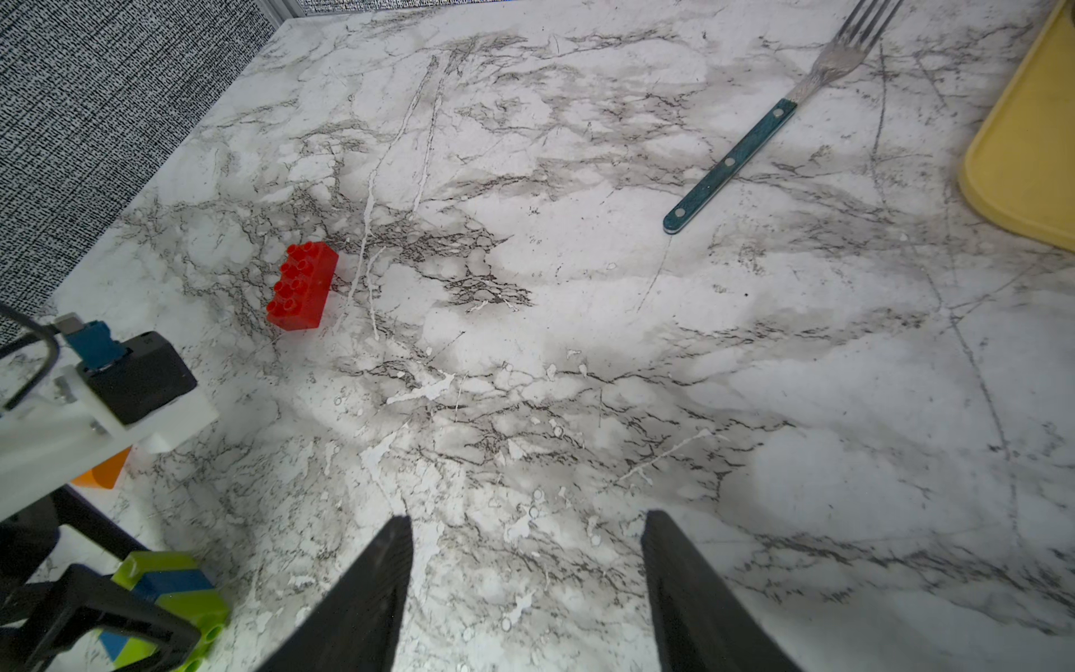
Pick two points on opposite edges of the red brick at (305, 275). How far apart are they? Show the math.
Actual size ≈ 6.9 cm
Opposite edges: (288, 330), (317, 242)
Apparent size = √((317 − 288)² + (330 − 242)²) = 93 px
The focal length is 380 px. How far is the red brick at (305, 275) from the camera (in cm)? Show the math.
Distance = focal length × actual size / apparent size = 380 × 6.9 / 93 = 28.2 cm
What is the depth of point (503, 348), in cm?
24.3
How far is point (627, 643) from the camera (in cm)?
16.5
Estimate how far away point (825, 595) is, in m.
0.154
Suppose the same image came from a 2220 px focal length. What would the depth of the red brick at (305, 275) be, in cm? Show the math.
Distance = focal length × actual size / apparent size = 2220 × 6.9 / 93 = 164.7 cm
